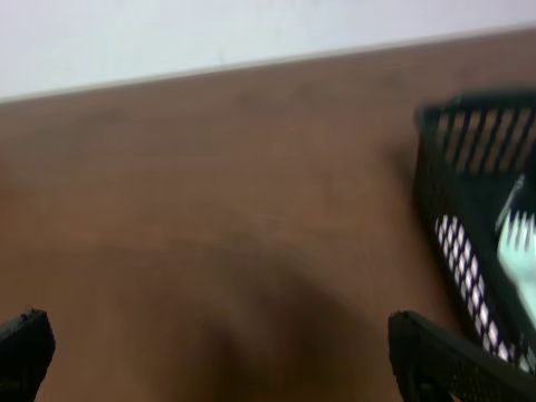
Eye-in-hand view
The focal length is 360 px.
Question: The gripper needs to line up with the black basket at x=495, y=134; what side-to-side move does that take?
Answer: right 23.8 cm

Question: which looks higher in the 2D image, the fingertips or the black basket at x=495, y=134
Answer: the black basket at x=495, y=134

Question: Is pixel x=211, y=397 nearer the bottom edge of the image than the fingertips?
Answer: yes

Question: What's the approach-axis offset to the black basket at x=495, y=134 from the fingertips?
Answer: 22.9 cm

